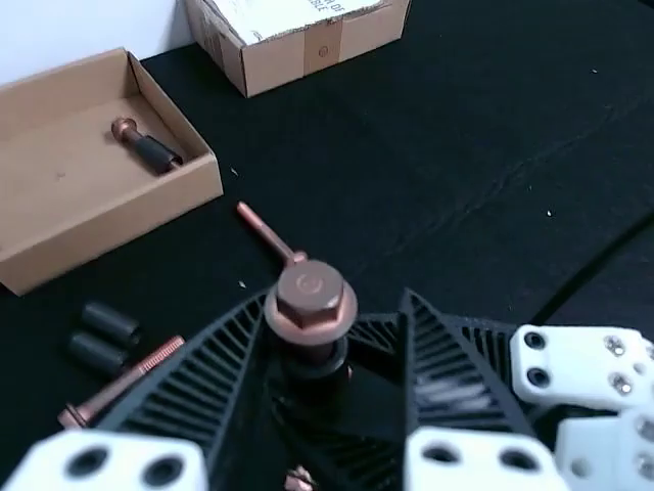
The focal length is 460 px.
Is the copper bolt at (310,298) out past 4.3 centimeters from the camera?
yes
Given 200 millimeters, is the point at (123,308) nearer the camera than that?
no
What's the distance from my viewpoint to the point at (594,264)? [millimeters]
329 millimeters
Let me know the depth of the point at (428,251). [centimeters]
32.7 centimeters
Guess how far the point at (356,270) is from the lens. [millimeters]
313 millimeters
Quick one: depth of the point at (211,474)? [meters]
0.074 meters
